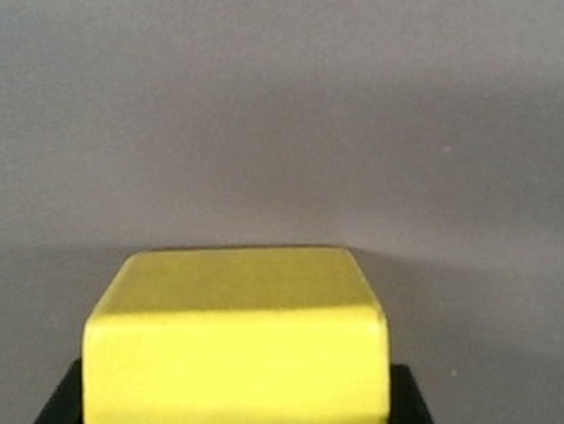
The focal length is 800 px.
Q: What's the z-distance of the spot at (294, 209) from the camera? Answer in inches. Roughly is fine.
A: 7 inches
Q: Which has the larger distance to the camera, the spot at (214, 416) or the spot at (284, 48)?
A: The spot at (284, 48)
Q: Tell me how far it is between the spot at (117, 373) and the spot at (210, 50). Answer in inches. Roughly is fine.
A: 3 inches
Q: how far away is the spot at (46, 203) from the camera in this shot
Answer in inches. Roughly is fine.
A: 7 inches
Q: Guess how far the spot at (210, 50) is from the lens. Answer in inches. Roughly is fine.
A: 7 inches
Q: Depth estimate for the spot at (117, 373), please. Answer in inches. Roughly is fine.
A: 5 inches
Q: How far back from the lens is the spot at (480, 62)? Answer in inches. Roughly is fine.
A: 7 inches
